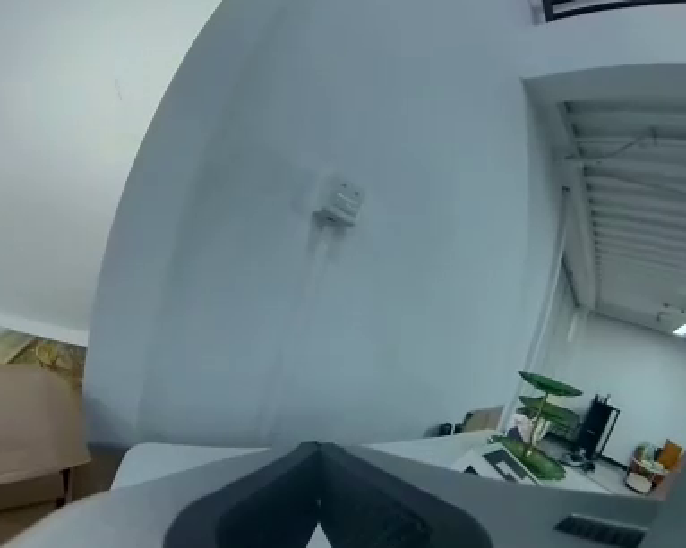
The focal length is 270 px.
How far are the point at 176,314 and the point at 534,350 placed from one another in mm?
2223

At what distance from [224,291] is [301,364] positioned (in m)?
0.237

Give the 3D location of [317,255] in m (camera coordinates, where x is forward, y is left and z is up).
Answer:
(0.556, 0.051, 0.039)

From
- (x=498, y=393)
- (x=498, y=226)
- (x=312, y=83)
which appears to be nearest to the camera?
(x=312, y=83)

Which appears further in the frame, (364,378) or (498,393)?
(498,393)

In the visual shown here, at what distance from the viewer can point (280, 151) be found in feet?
1.565

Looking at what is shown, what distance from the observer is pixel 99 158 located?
500 millimetres

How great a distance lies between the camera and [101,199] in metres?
0.517

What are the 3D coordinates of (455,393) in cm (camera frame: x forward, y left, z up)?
(105.4, -49.3, -49.7)

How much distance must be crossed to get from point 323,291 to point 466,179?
2.157ft

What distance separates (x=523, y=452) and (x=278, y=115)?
3.409 ft

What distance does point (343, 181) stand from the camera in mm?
548

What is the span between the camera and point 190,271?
0.399 m

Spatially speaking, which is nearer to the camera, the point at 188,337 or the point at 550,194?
the point at 188,337

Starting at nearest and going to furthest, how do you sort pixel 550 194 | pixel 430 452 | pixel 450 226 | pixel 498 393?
pixel 430 452, pixel 450 226, pixel 498 393, pixel 550 194

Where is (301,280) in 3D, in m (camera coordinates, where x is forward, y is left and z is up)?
(0.537, 0.082, -0.012)

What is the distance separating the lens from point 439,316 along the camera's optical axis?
0.868m

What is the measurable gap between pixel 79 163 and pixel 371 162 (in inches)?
28.03

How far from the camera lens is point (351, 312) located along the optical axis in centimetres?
63.0

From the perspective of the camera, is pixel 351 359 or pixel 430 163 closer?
pixel 351 359

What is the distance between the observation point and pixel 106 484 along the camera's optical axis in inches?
8.36

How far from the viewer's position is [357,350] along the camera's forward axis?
65.6 centimetres

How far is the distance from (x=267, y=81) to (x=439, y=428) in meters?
1.274
